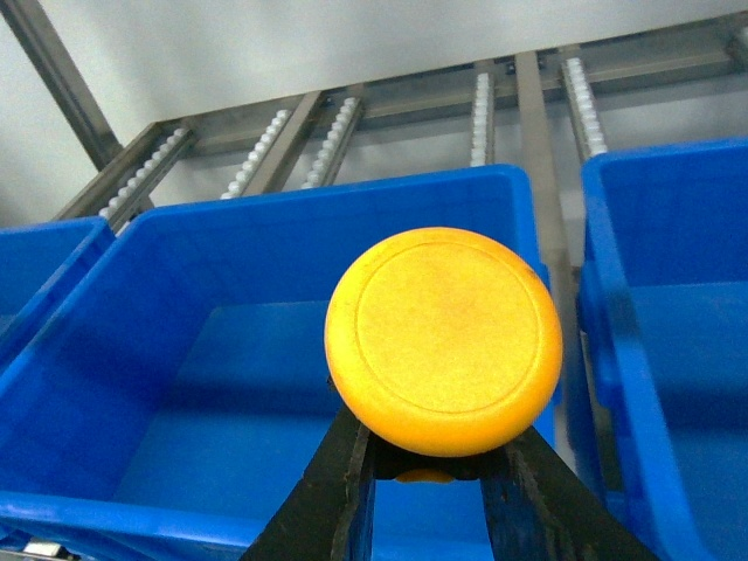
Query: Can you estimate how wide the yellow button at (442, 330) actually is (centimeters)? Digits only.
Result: 3.6
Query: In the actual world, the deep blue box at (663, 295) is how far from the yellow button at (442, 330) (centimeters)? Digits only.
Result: 47.9
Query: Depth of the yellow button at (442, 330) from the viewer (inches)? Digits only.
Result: 2.7
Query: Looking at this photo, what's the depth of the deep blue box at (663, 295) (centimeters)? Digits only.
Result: 46.5
